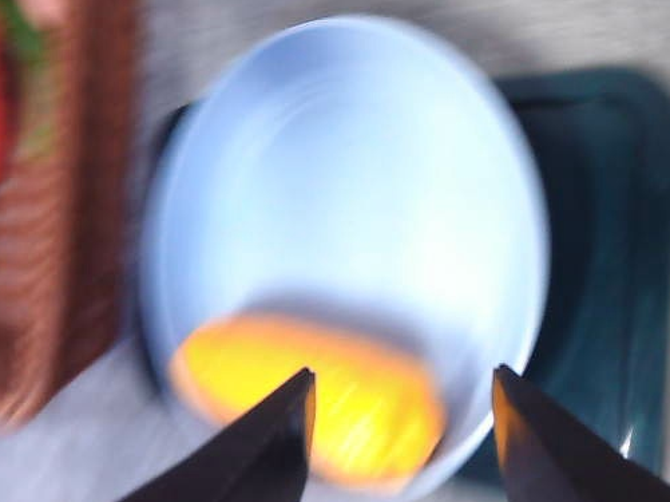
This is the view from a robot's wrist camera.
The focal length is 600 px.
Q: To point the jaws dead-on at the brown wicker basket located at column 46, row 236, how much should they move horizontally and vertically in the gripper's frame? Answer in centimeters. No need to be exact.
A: Left: 18 cm / down: 3 cm.
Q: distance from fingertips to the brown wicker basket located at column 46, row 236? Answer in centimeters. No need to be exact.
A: Approx. 25 cm.
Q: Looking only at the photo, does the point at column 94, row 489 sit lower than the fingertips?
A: Yes.
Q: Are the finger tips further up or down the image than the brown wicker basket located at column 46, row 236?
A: Down.
